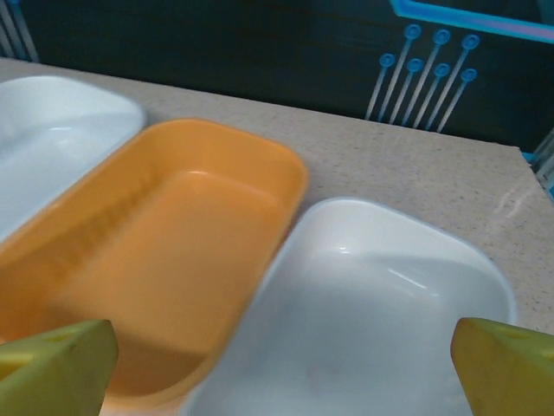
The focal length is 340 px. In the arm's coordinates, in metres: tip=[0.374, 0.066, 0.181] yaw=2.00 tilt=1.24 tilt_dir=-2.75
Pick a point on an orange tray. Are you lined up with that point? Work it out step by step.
Orange tray: at (158, 246)
Where the gripper would land if lowered vertically: below the image
Gap right in the image: about -0.092 m
Gap up in the image: about 0.150 m
Image right, in the arm's axes = (cos(yaw), sin(yaw)) = (cos(2.00), sin(2.00)) = (-0.416, 0.909)
Image up, in the arm's axes = (-sin(yaw), cos(yaw)) = (-0.909, -0.416)
Move = gap right * image right + gap up * image up = -0.092 * (-0.416, 0.909) + 0.150 * (-0.909, -0.416) = (-0.098, -0.146) m
New position = tip + move = (0.374, 0.066) + (-0.098, -0.146) = (0.276, -0.080) m
Length of the move = sqrt((-0.098)^2 + (-0.146)^2) = 0.176 m
Lined up (within 0.02 m)? 0.176 >= 0.02, so no
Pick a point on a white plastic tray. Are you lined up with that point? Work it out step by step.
White plastic tray: at (344, 331)
Where the gripper would land if lowered vertically: below the image
Gap right in the image: about 0.071 m
Gap up in the image: about 0.082 m
Image right, in the arm's axes = (cos(yaw), sin(yaw)) = (cos(2.00), sin(2.00)) = (-0.416, 0.909)
Image up, in the arm's axes = (-sin(yaw), cos(yaw)) = (-0.909, -0.416)
Move = gap right * image right + gap up * image up = 0.071 * (-0.416, 0.909) + 0.082 * (-0.909, -0.416) = (-0.104, 0.030) m
New position = tip + move = (0.374, 0.066) + (-0.104, 0.030) = (0.270, 0.096) m
Length of the move = sqrt((-0.104)^2 + 0.030^2) = 0.108 m
Lined up (within 0.02 m)? 0.108 >= 0.02, so no
